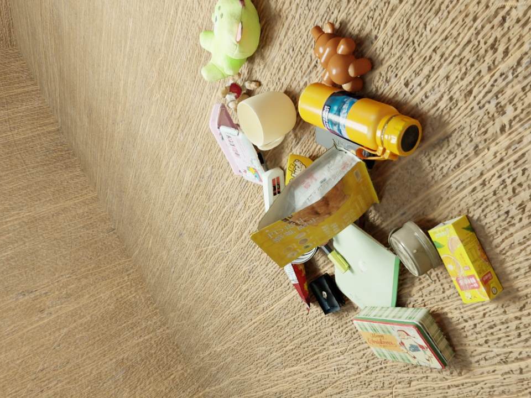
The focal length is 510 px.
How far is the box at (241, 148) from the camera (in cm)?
117.2
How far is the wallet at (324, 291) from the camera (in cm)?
121.1
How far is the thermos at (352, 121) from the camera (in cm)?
86.1
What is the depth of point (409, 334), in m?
0.981
